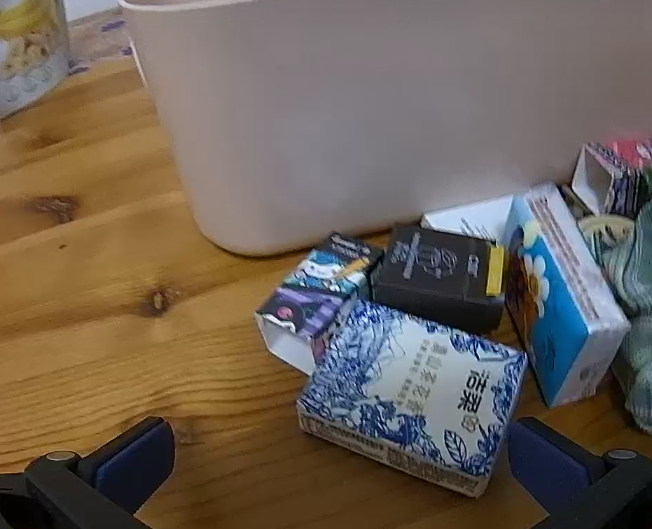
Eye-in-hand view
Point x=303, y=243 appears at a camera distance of 22.2cm.
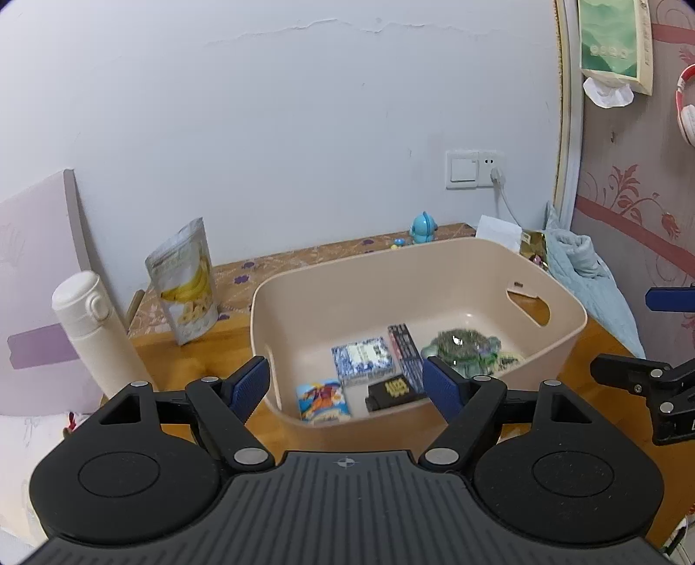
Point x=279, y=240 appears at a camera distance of 66.0cm.
